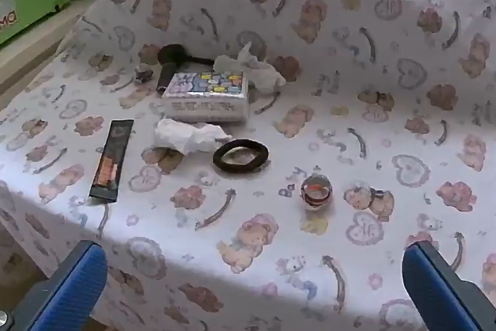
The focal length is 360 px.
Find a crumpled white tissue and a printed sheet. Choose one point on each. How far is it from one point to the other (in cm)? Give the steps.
Crumpled white tissue: at (187, 138), depth ~ 28.2 cm
Printed sheet: at (314, 11), depth ~ 32.1 cm
Gap in the image plane ~ 16.5 cm
Depth gap = 32.1 - 28.2 = 3.9 cm
Straight-line distance = sqrt(gap in the image plane**2 + depth gap**2) = sqrt(16.5**2 + 3.9**2) = 17.0 cm
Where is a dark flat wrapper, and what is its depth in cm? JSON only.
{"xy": [111, 168], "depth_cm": 27.2}
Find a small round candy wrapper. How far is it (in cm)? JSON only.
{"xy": [317, 190], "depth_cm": 24.2}
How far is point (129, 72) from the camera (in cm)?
40.3
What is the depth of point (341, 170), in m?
0.271
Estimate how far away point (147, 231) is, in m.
0.233
